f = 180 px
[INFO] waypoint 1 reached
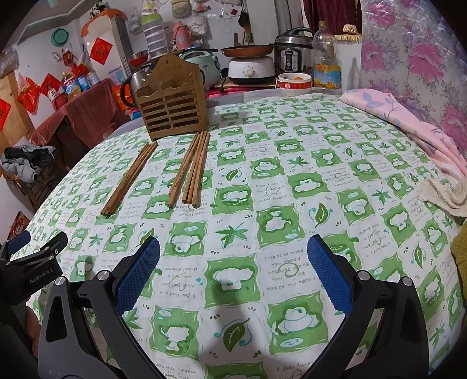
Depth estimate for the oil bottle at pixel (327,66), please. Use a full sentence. The oil bottle at pixel (327,66) sits 44.9 cm from the camera.
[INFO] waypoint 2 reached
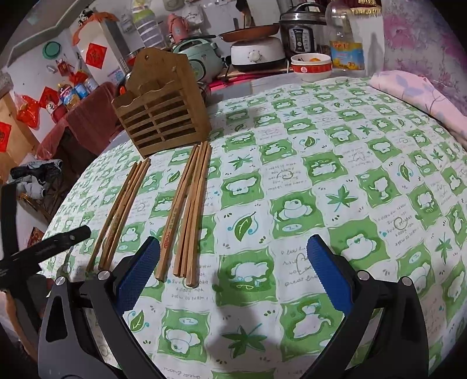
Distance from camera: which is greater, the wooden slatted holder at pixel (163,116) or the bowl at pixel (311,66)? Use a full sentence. In terms of distance to the camera, between the wooden slatted holder at pixel (163,116) and the bowl at pixel (311,66) the larger belongs to the bowl.
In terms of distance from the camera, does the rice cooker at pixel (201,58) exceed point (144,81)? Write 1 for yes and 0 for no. 1
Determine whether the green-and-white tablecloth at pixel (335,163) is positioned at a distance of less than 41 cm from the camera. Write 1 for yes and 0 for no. 1
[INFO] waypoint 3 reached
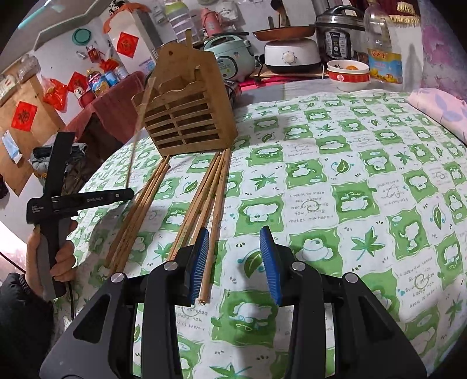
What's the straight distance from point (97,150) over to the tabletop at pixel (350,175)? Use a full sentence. The actual distance between point (97,150) and the tabletop at pixel (350,175) is close to 241.7 cm.
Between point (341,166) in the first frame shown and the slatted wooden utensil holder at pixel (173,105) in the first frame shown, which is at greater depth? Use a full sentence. Between point (341,166) in the first frame shown and the slatted wooden utensil holder at pixel (173,105) in the first frame shown, the one lying at greater depth is the slatted wooden utensil holder at pixel (173,105) in the first frame shown.
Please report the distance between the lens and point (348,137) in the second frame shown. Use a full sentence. Relative to the camera, point (348,137) in the second frame shown sits at a depth of 19.0 cm.
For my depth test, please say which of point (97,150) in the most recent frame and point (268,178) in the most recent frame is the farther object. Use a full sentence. Of point (97,150) in the most recent frame and point (268,178) in the most recent frame, the more distant from the viewpoint is point (97,150) in the most recent frame.
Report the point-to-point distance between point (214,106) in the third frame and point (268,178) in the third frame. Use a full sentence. Point (268,178) in the third frame lies at a distance from point (214,106) in the third frame of about 12.4 cm.
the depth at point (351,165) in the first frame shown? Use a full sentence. Point (351,165) in the first frame shown has a depth from the camera of 21.2 cm.
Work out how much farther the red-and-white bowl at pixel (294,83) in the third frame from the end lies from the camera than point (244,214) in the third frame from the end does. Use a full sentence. Relative to point (244,214) in the third frame from the end, the red-and-white bowl at pixel (294,83) in the third frame from the end is further back by 29.2 cm.
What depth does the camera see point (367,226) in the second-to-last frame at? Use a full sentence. The camera sees point (367,226) in the second-to-last frame at a depth of 11.4 cm.
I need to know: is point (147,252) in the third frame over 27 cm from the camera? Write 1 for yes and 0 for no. 0
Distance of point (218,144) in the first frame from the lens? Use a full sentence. The distance between the lens and point (218,144) in the first frame is 31.6 cm.
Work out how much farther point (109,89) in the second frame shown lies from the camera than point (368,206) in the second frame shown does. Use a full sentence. Point (109,89) in the second frame shown is more remote from the camera than point (368,206) in the second frame shown by 127.9 cm.
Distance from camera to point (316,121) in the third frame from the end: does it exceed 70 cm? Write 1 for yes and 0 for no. 0
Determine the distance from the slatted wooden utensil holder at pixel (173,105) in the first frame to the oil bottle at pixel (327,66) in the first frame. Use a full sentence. Measured in 3D, the distance from the slatted wooden utensil holder at pixel (173,105) in the first frame to the oil bottle at pixel (327,66) in the first frame is 52.0 cm.
